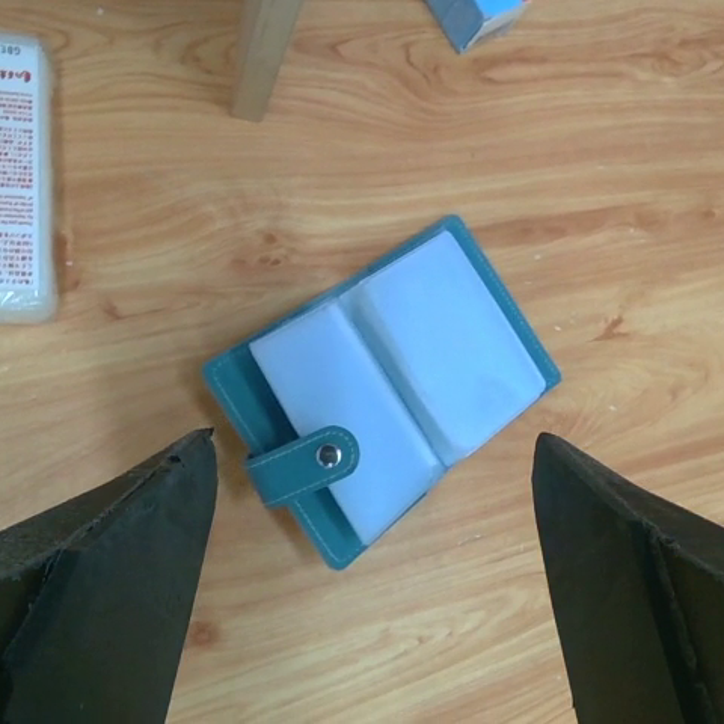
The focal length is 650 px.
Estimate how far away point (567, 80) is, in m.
0.379
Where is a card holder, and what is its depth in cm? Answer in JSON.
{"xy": [299, 463], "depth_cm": 25.5}
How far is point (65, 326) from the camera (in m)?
0.271
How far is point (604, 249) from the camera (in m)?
0.370
